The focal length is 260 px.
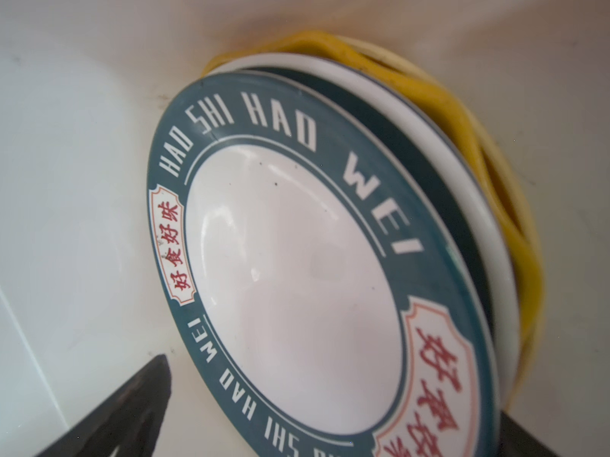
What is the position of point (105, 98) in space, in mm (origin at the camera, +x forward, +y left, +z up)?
(123, 100, 61)

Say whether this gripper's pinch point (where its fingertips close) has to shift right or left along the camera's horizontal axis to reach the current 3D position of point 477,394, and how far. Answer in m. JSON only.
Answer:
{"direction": "right", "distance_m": 0.043}

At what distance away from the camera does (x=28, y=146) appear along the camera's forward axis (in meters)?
0.114

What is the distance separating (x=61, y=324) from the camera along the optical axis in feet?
0.486

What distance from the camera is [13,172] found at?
0.379 feet

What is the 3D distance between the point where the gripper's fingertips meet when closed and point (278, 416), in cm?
4.3

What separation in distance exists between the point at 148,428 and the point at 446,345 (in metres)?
0.095

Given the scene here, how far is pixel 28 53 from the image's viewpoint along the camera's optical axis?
0.314 ft

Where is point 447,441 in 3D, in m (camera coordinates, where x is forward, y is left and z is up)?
(0.069, -0.036, -0.051)

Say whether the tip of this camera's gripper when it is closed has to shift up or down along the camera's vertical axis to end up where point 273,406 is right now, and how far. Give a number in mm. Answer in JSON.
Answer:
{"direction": "down", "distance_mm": 31}

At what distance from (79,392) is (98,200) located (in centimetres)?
11.5

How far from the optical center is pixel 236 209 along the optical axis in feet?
0.376

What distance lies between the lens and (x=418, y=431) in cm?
7.4

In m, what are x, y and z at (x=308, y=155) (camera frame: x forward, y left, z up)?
(0.074, -0.001, 0.020)

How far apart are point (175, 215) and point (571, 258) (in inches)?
6.56

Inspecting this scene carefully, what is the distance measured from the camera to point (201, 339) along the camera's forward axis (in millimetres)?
148

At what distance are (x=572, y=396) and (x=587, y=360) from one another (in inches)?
0.69

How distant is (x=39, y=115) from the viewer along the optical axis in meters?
0.111

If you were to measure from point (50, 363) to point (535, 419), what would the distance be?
0.831ft

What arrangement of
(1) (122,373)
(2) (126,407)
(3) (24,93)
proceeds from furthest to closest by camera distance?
1. (1) (122,373)
2. (3) (24,93)
3. (2) (126,407)

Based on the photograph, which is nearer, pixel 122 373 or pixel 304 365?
pixel 304 365

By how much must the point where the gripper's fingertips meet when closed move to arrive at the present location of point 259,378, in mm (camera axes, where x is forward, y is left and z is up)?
(35, 18, -23)

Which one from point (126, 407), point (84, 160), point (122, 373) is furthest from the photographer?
point (122, 373)

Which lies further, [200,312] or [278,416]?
[200,312]

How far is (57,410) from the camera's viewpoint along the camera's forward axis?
15.3cm

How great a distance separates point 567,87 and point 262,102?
0.093 meters

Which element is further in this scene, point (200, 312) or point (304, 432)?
point (200, 312)
